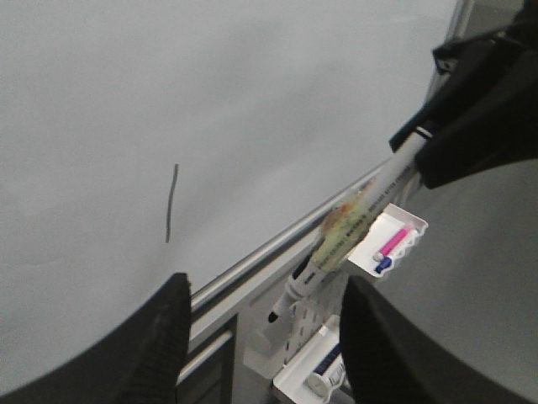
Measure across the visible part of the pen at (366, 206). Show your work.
True size ≈ 12.8 cm
Opposite edges: (271, 321), (428, 132)
Apparent size = √((428 − 271)² + (321 − 132)²) = 246 px
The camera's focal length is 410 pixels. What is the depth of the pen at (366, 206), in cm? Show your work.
Distance from the camera = focal length × true size ÷ apparent size = 410 × 12.8 ÷ 246 = 21.3 cm
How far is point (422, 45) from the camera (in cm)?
56.0
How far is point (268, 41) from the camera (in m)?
0.32
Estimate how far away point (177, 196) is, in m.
0.30
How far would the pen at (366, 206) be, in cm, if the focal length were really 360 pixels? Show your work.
Distance from the camera = focal length × true size ÷ apparent size = 360 × 12.8 ÷ 246 = 18.7 cm
